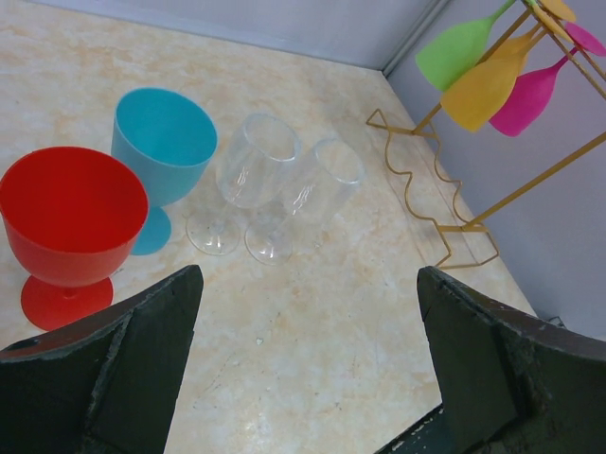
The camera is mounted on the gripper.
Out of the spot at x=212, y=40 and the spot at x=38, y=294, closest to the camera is the spot at x=38, y=294.
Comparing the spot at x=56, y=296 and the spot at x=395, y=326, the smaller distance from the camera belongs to the spot at x=56, y=296.
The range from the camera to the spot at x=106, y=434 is 3.2 inches.
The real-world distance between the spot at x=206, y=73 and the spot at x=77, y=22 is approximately 7.5 inches.
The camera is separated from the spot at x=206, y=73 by 24.1 inches.
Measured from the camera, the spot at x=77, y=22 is 20.9 inches away.
